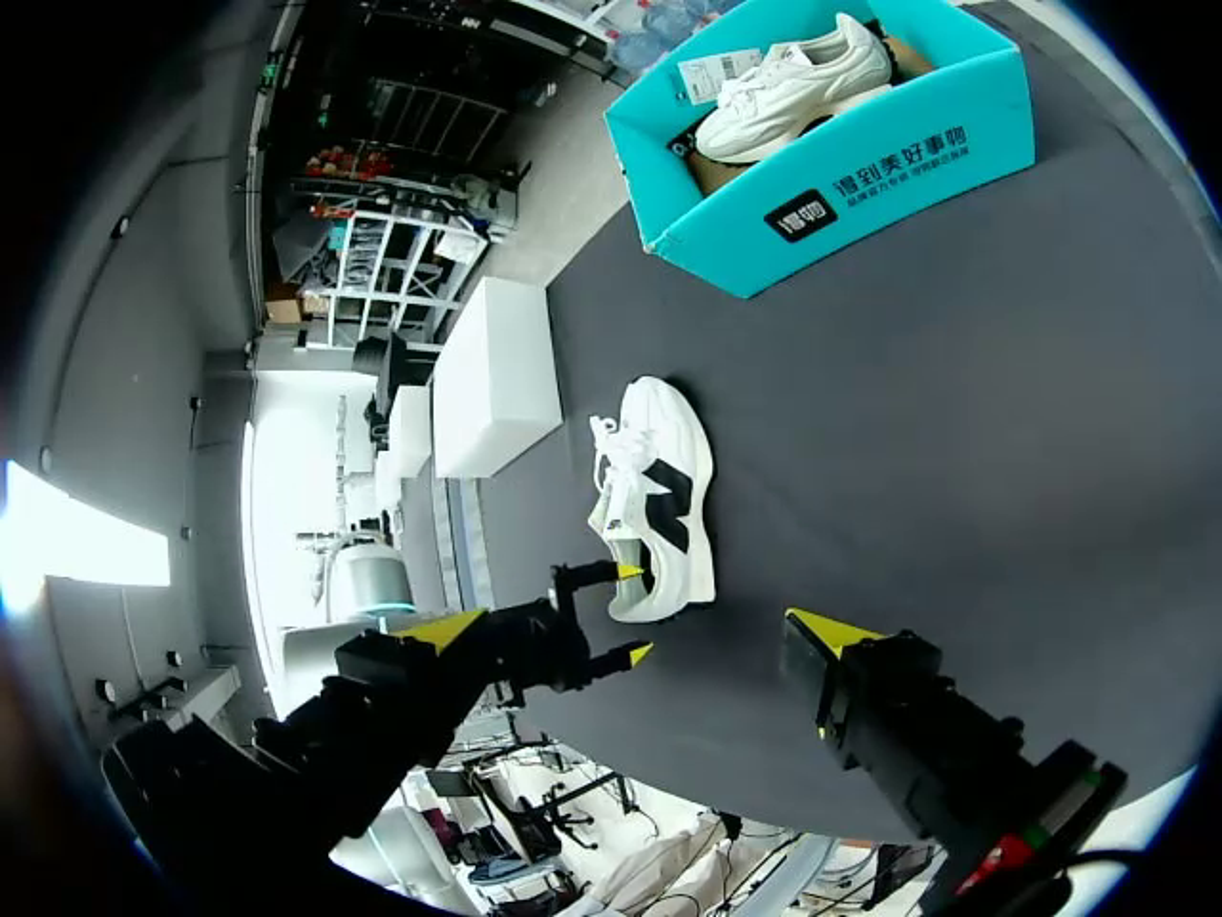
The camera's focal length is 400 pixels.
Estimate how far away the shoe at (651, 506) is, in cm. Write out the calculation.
Physical span ≈ 28.3 cm
Opposite edges: (649, 377), (653, 619)
Span in pixels = √((653 − 649)² + (619 − 377)²) = 242 px
Depth = focal length × physical span / span in pixels = 400 × 28.3 / 242 = 46.8 cm
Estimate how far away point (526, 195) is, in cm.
266.4
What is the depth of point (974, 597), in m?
0.244
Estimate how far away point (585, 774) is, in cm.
210.6
